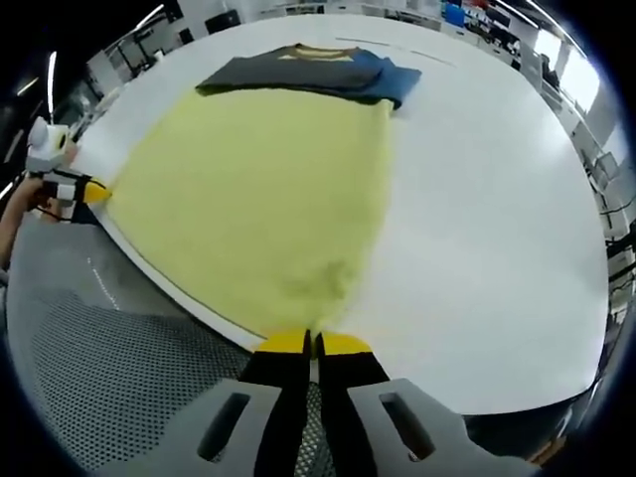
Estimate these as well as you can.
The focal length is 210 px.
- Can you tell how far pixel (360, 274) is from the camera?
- 130 millimeters
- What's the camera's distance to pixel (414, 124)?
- 178 millimeters
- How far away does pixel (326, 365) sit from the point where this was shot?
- 78 millimeters
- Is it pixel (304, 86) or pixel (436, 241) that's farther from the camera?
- pixel (304, 86)
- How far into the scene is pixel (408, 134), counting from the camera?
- 173 millimeters
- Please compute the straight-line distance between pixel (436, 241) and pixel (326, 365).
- 111 millimeters
